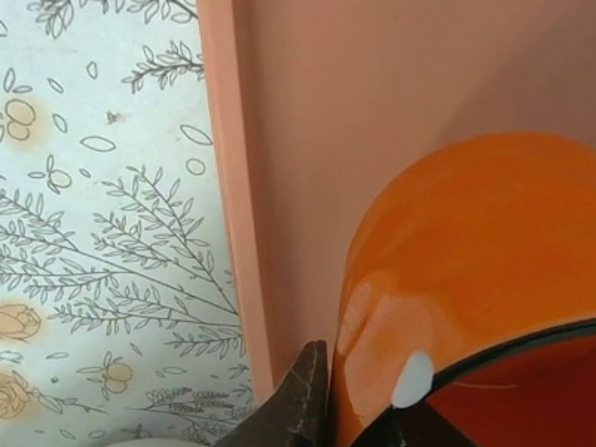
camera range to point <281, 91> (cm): 19.8
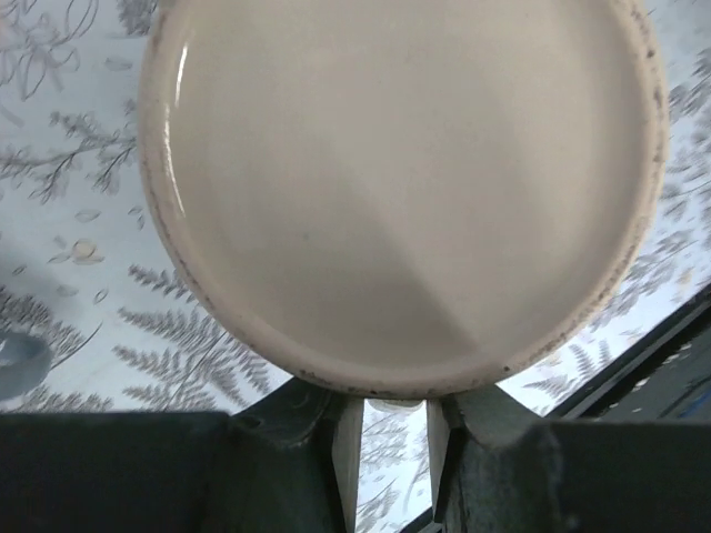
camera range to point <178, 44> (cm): 9.4
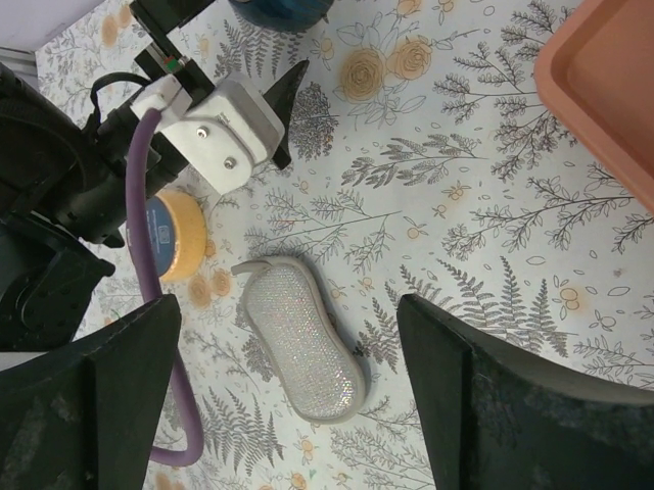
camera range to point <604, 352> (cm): 27.0
